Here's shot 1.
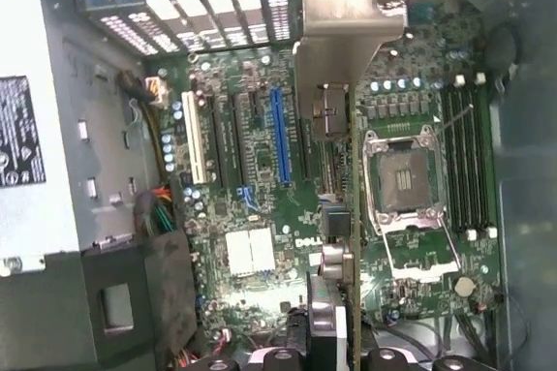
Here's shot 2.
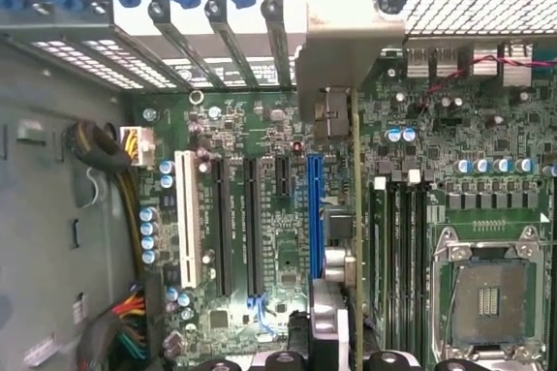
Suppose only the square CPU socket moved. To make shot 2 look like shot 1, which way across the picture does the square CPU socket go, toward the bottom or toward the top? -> Toward the top
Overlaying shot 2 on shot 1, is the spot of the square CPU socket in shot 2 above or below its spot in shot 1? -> Below
